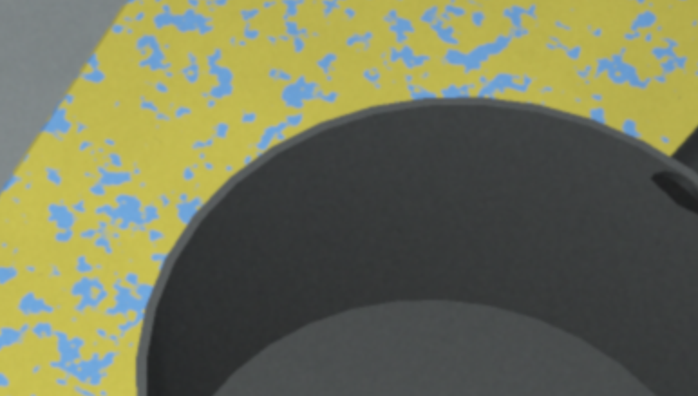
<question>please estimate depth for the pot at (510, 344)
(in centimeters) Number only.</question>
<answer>78.9</answer>
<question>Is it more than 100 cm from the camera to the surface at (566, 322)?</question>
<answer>No.</answer>
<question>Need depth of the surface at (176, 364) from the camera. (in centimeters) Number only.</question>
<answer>71.3</answer>
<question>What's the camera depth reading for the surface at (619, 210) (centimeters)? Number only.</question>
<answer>73.0</answer>
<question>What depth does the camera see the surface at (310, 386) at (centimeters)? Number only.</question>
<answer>77.5</answer>
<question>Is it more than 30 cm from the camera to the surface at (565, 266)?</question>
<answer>Yes.</answer>
